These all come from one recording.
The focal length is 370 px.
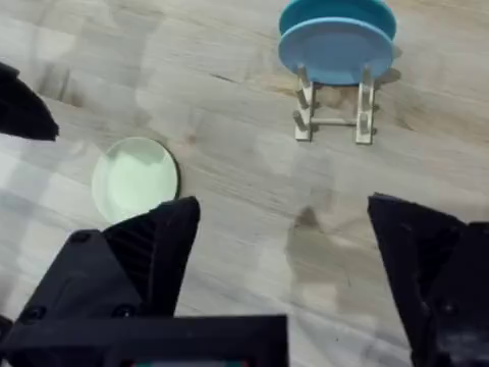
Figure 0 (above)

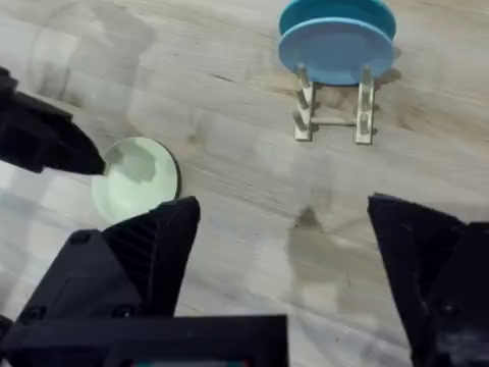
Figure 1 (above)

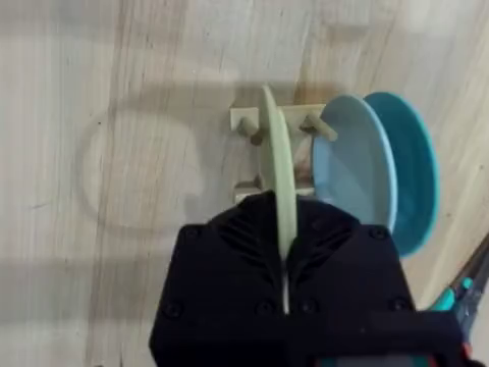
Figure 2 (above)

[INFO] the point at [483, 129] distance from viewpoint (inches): 13
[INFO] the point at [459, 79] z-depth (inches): 12
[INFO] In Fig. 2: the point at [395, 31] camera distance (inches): 11
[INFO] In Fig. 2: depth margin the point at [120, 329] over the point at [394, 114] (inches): 5
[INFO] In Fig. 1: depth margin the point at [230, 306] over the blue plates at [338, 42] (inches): 4
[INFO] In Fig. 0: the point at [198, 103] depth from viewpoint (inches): 18
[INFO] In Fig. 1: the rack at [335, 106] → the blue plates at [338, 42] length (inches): 4
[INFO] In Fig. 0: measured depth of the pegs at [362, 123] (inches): 15
